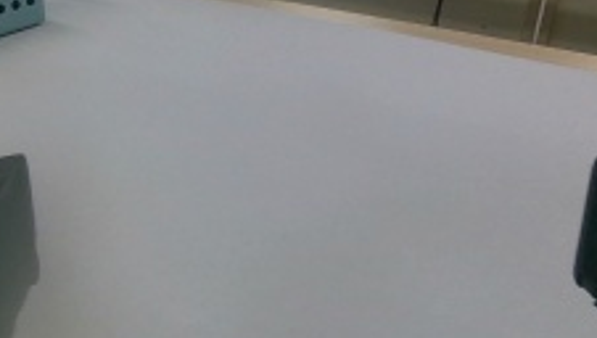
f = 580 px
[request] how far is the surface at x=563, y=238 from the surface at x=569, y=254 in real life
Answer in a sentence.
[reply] distance from the surface at x=569, y=254 to the surface at x=563, y=238 is roughly 0.4 inches
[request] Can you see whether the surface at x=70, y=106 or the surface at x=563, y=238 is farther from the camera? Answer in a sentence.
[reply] Of the surface at x=70, y=106 and the surface at x=563, y=238, the more distant from the viewpoint is the surface at x=70, y=106.
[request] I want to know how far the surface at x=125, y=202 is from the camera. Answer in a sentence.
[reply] From where the picture was taken, the surface at x=125, y=202 is about 10.4 inches away.
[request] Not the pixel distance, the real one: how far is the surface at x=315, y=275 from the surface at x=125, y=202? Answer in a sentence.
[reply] A straight line from the surface at x=315, y=275 to the surface at x=125, y=202 would be 3.9 inches long.
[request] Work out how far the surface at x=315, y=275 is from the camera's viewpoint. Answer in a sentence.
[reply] The distance between the lens and the surface at x=315, y=275 is 9.0 inches.
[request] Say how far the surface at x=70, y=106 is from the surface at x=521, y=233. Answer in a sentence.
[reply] Measured point to point, the surface at x=70, y=106 and the surface at x=521, y=233 are 10.3 inches apart.
